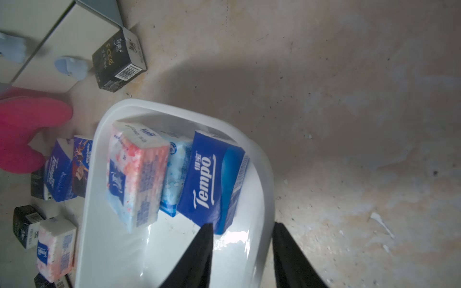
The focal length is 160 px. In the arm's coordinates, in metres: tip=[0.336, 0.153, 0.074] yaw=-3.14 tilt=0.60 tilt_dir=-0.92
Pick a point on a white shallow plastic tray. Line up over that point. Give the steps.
White shallow plastic tray: pixel (120, 259)
Where the gripper would land: (262, 198)
Error right in the picture ≈ -0.145 m
Error up in the picture ≈ -0.070 m
Picture right, in the arm's axes = (cos(yaw), sin(yaw)) = (cos(-3.14), sin(-3.14)) = (-1.000, -0.002)
Picture up, in the arm's axes = (-sin(yaw), cos(yaw)) = (0.002, -1.000)
Move = error right × picture right + error up × picture up = -0.145 × (-1.000, -0.002) + (-0.070) × (0.002, -1.000) = (0.145, 0.070) m
New position = tip + move = (0.336, 0.153) + (0.145, 0.070) = (0.481, 0.223) m
Length of the move = √(0.145² + 0.070²) = 0.161 m
Lined up before the move (within 0.02 m)? 0.161 ≥ 0.02, so no
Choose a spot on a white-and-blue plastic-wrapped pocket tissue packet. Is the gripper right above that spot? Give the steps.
White-and-blue plastic-wrapped pocket tissue packet: pixel (180, 142)
Where the gripper would land: (262, 198)
Error right in the picture ≈ -0.050 m
Error up in the picture ≈ 0.050 m
Picture right, in the arm's axes = (cos(yaw), sin(yaw)) = (cos(-3.14), sin(-3.14)) = (-1.000, -0.002)
Picture up, in the arm's axes = (-sin(yaw), cos(yaw)) = (0.002, -1.000)
Move = error right × picture right + error up × picture up = -0.050 × (-1.000, -0.002) + 0.050 × (0.002, -1.000) = (0.050, -0.050) m
New position = tip + move = (0.336, 0.153) + (0.050, -0.050) = (0.386, 0.103) m
Length of the move = √(0.050² + (-0.050)²) = 0.071 m
Lined up (within 0.02 m)? 0.071 ≥ 0.02, so no
